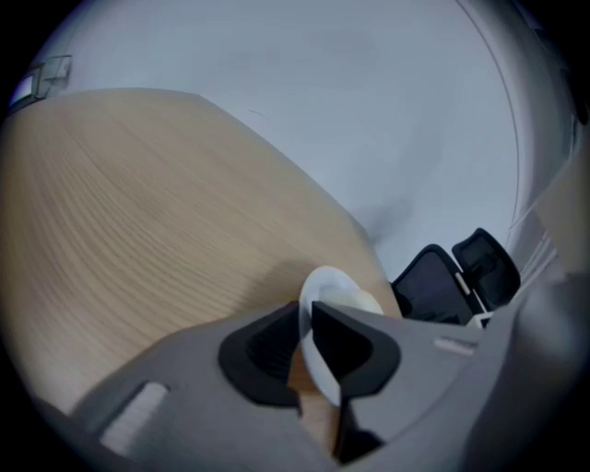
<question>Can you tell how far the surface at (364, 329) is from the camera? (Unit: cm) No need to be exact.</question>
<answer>6 centimetres.</answer>
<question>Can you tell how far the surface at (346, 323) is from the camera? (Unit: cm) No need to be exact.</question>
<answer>7 centimetres.</answer>
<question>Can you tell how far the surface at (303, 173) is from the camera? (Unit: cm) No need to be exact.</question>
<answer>44 centimetres.</answer>
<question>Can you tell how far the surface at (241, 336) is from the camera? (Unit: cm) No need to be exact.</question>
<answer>6 centimetres.</answer>
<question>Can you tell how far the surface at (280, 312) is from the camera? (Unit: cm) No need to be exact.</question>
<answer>9 centimetres.</answer>
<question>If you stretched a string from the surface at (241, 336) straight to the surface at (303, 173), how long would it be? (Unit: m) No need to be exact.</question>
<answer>0.47 metres.</answer>
